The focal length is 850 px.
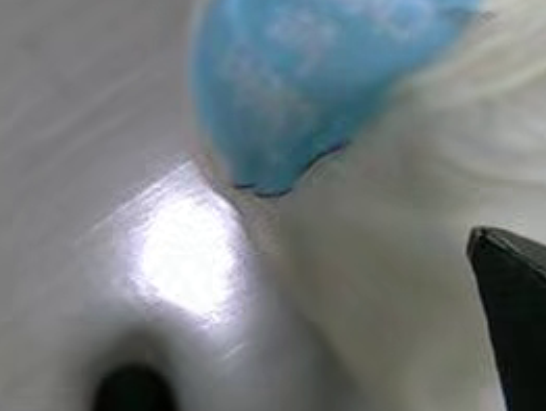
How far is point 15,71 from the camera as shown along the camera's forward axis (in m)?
0.605

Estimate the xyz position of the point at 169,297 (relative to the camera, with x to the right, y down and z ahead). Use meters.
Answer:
(-0.075, 0.065, 0.602)

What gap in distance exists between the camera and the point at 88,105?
1.985 feet

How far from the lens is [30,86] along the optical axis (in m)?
0.603

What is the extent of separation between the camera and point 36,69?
0.607m

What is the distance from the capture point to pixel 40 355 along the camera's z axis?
1.916 ft

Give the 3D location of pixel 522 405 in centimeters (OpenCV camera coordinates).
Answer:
(2.9, 2.3, 10.6)

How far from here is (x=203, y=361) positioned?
592 mm

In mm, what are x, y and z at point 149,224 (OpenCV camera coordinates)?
(-91, 13, 606)

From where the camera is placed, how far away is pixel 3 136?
1.952ft

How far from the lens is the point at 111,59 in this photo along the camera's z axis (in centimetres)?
61.4

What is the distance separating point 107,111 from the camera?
23.90 inches
